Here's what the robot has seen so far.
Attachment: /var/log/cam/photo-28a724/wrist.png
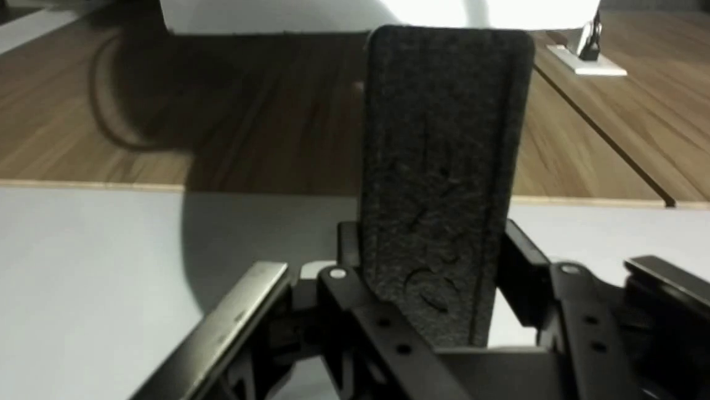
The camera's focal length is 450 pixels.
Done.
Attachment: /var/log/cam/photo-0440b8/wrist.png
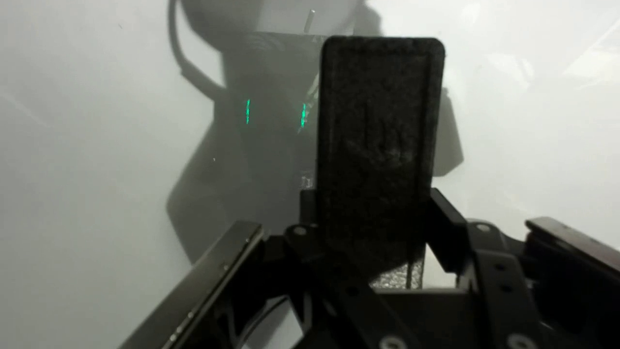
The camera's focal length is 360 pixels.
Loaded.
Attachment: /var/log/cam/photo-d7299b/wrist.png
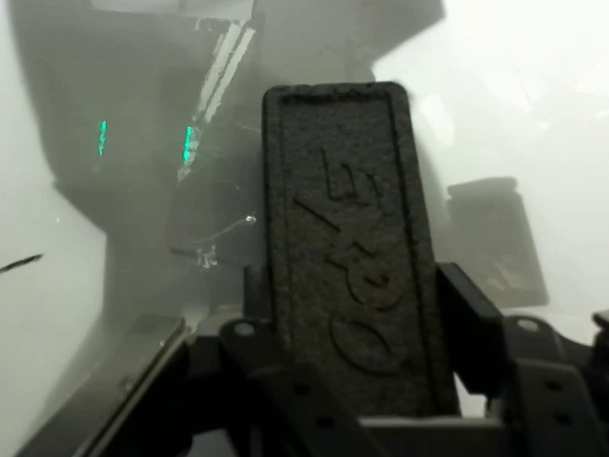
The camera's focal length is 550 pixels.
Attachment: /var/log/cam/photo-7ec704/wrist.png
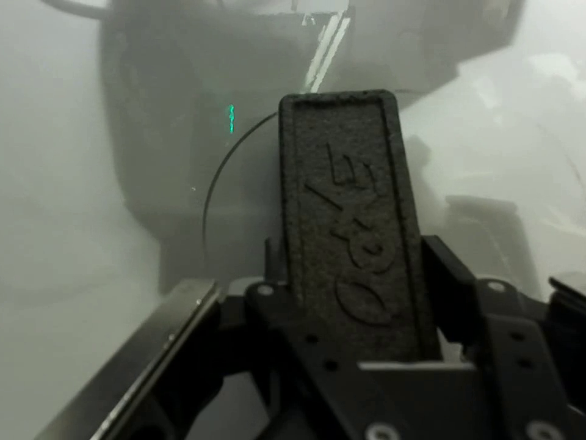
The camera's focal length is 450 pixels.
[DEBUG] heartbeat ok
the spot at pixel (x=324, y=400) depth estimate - 7.6 centimeters
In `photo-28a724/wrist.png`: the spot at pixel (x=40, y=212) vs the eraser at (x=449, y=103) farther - the spot at pixel (x=40, y=212)
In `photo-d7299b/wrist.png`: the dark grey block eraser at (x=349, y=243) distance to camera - 16.4 centimeters
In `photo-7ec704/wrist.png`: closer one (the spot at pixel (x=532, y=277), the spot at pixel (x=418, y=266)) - the spot at pixel (x=418, y=266)
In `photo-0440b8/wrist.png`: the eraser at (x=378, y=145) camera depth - 15.2 centimeters
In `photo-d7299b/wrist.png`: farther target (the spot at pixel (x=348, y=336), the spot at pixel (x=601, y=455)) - the spot at pixel (x=348, y=336)
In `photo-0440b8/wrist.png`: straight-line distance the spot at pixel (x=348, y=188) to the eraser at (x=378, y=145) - 2.3 centimeters
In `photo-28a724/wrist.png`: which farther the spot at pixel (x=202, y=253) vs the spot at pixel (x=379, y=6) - the spot at pixel (x=202, y=253)
